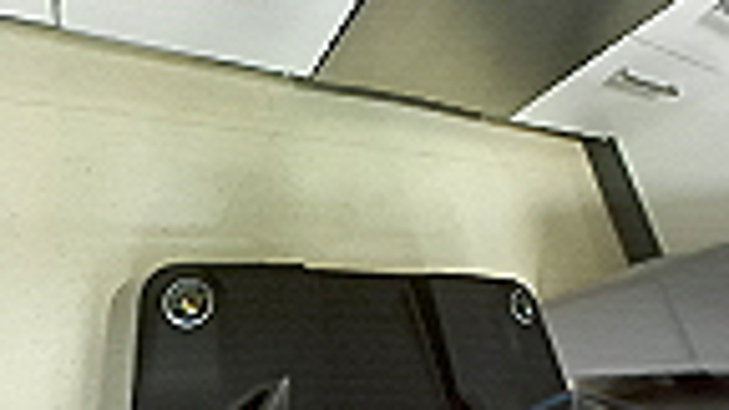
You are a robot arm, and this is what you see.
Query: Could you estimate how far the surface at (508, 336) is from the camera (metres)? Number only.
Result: 0.743
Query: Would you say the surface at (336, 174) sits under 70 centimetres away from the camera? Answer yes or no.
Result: no
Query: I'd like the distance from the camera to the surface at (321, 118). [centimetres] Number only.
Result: 111.8
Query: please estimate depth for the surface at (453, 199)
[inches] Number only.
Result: 48.8
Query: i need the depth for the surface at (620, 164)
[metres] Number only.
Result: 1.547
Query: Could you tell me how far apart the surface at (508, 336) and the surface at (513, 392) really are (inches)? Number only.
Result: 3.4
